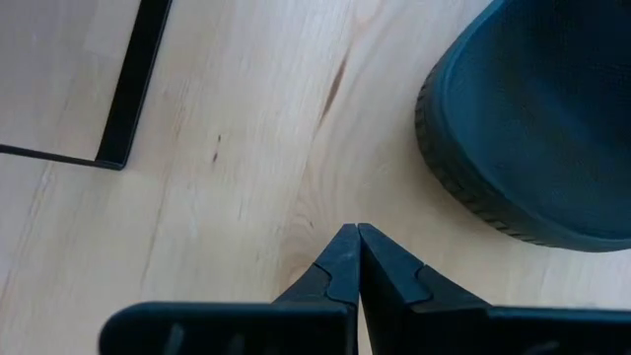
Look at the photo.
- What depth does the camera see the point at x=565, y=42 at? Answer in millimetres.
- 116 mm
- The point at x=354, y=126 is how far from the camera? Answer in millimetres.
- 124 mm
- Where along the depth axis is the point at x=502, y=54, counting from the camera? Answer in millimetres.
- 117 mm
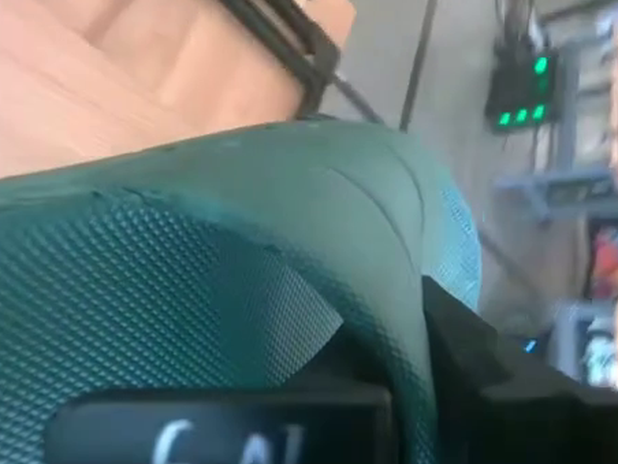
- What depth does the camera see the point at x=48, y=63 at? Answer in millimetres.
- 253 mm
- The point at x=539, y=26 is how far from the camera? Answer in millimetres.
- 3471 mm
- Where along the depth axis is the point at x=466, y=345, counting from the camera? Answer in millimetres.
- 68 mm
